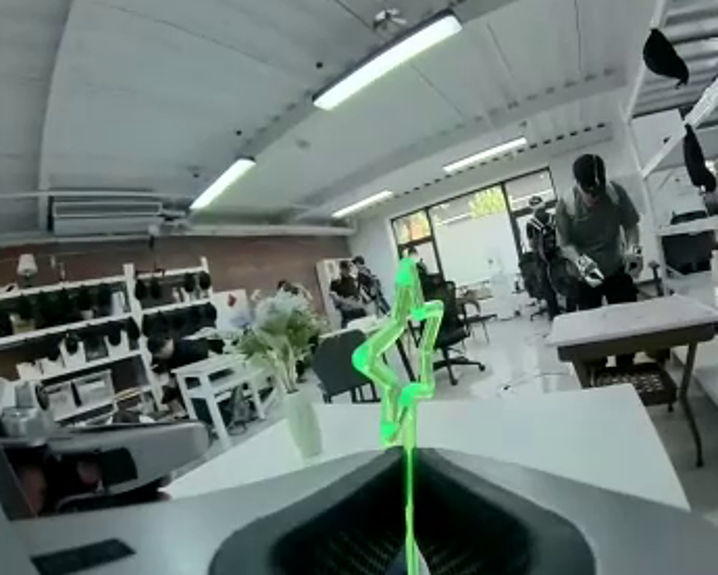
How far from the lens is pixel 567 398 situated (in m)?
0.654

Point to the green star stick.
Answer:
(408,342)

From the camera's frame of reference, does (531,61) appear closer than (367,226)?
Yes

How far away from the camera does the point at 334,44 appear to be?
2.721 metres

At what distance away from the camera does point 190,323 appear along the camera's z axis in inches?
201.81

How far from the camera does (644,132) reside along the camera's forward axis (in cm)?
444.9

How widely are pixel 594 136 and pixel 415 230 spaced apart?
13.745 feet

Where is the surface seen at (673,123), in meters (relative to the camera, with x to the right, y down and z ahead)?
(6.333, -3.465, 4.166)

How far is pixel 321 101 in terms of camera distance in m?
2.862

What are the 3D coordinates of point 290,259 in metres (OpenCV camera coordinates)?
(-1.502, -0.608, 6.892)

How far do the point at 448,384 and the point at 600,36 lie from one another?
16.245 ft

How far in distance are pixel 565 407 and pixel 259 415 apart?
14.626 feet

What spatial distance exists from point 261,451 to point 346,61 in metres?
3.629

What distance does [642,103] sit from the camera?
68.87 inches

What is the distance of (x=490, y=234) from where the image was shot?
563.3cm

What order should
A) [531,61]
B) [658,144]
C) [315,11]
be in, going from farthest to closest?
[658,144]
[531,61]
[315,11]

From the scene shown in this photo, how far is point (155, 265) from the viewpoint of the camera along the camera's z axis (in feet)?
17.162
